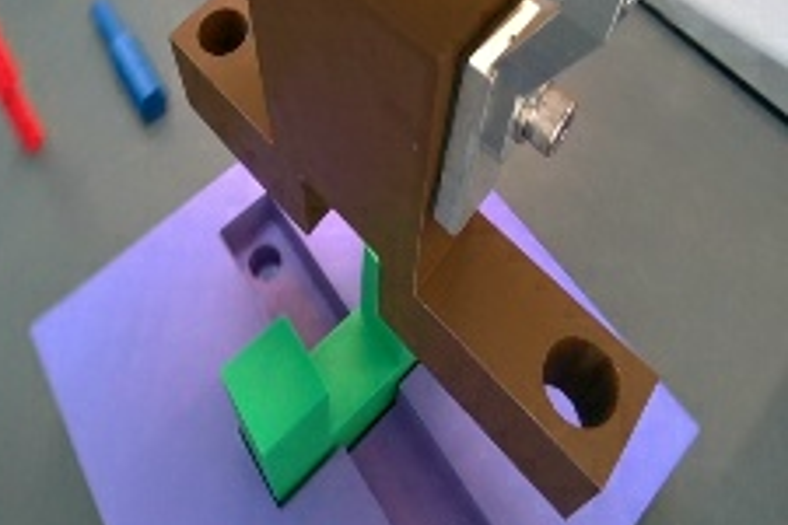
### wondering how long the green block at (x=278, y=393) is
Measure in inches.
2.3

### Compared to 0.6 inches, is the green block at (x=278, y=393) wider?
yes

